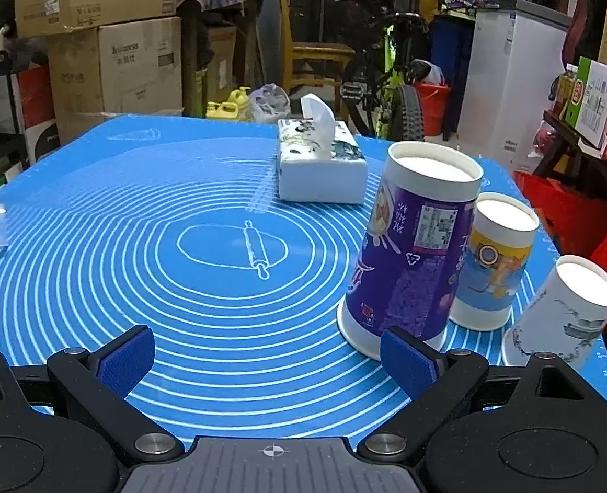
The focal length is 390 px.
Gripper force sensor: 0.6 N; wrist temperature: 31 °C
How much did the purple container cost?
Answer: I can't tell its price from the photo.
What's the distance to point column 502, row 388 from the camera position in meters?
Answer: Approximately 0.087 metres
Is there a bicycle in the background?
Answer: Yes, a bicycle is visible behind the table.
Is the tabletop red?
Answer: No, it's blue.
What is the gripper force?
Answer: The gripper force reads 0.6 N.
